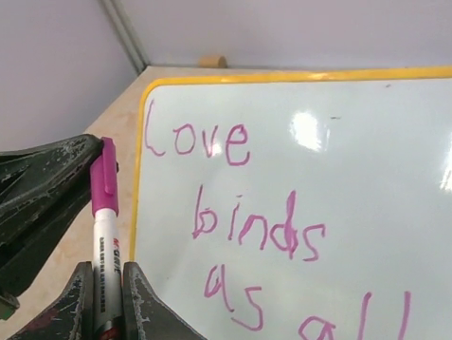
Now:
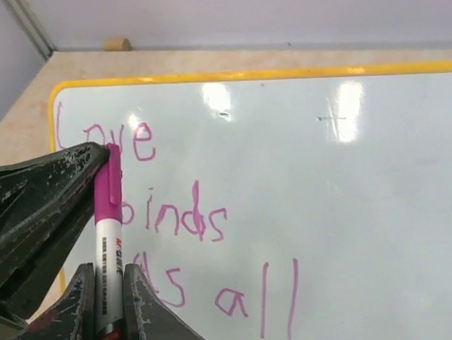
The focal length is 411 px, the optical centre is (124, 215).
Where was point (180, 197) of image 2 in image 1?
[272, 207]
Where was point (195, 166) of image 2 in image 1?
[294, 175]
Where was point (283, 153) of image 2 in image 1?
[406, 165]
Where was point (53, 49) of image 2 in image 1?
[147, 64]
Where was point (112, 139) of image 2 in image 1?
[203, 140]
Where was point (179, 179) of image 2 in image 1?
[273, 187]
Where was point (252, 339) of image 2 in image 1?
out of view
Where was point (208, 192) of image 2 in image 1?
[306, 204]
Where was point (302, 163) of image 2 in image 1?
[430, 179]
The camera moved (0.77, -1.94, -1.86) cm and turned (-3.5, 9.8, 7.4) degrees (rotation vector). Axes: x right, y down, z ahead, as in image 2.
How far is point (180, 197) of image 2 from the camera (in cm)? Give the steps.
Same point in image 1: (272, 207)
Lens distortion: small
Corrected for the turn = (272, 207) rotated by (3.5, -9.8, -7.4) degrees = (193, 169)
Parallax in y = 169 - 197 = -28 px
Pixels from centre = 169 - 215 = -46 px
Depth = (focal length * move down - pixels from centre * move ahead) / parallax = (411 * (-1.94) - (-46) * (-1.86)) / (-28) = (-797.34 - 85.56) / (-28) = -882.9 / (-28) = 31.5 cm
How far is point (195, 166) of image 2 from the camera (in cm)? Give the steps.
Same point in image 1: (294, 175)
Lens distortion: small
Corrected for the turn = (294, 175) rotated by (3.5, -9.8, -7.4) degrees = (210, 136)
Parallax in y = 136 - 166 = -30 px
Pixels from centre = 136 - 215 = -79 px
Depth = (focal length * move down - pixels from centre * move ahead) / parallax = (411 * (-1.94) - (-79) * (-1.86)) / (-30) = (-797.34 - 146.94) / (-30) = -944.28 / (-30) = 31.5 cm
